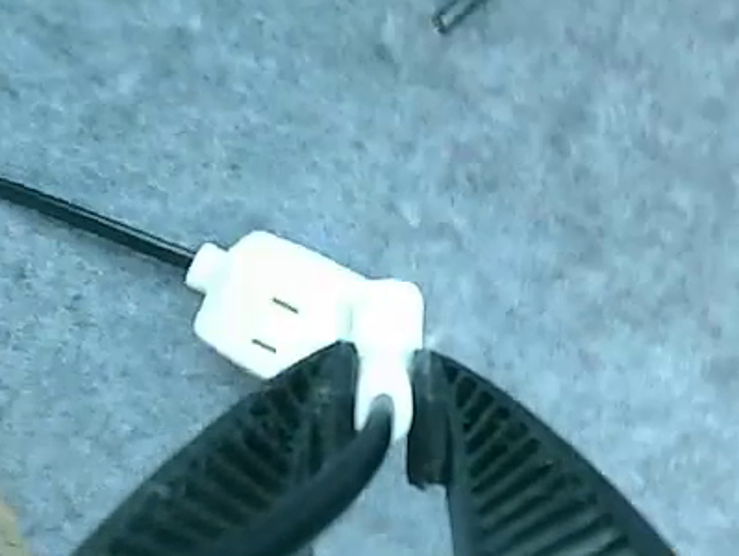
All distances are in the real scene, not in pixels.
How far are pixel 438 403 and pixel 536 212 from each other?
0.098m

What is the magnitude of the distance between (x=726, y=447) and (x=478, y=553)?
0.148 meters

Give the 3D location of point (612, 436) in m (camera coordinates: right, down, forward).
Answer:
(0.064, 0.042, 0.218)

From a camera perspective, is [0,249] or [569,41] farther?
[0,249]

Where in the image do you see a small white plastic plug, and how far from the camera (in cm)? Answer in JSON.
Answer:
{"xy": [393, 319], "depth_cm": 14.2}

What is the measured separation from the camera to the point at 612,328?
0.692ft

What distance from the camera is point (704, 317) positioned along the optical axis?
0.207m

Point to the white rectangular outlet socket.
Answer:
(275, 304)

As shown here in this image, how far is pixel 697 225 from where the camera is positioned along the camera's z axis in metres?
0.201

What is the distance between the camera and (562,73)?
196 millimetres

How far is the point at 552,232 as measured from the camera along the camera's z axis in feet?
0.678

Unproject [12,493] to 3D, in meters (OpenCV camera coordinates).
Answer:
(-0.099, 0.060, 0.249)

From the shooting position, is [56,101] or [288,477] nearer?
[288,477]

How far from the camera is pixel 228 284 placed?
197mm

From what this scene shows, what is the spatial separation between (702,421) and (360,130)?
0.381 feet

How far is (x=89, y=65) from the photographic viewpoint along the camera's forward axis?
0.213 meters

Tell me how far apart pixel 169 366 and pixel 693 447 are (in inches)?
5.53

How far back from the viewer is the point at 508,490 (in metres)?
0.100

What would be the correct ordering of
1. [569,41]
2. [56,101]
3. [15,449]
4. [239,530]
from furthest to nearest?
[15,449] → [56,101] → [569,41] → [239,530]
